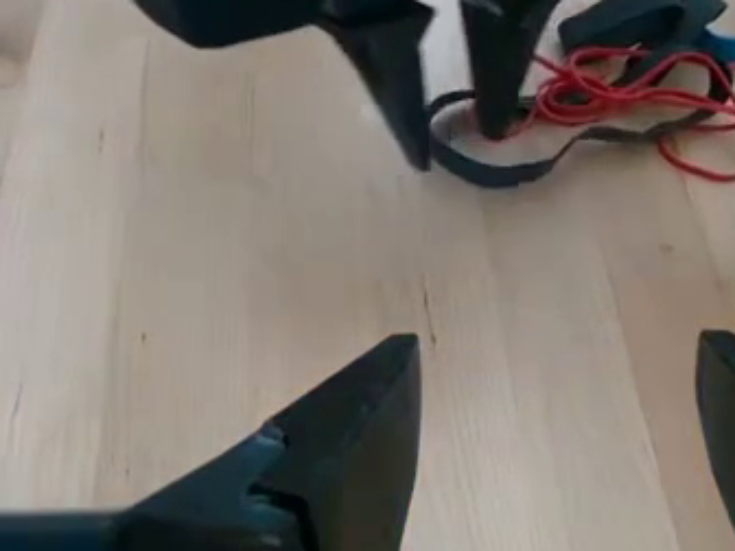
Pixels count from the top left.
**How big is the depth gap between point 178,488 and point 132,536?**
3 centimetres

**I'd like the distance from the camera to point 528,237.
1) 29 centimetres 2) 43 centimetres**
1

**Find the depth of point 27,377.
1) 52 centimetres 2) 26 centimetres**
2

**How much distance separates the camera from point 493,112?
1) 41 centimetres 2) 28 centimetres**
2

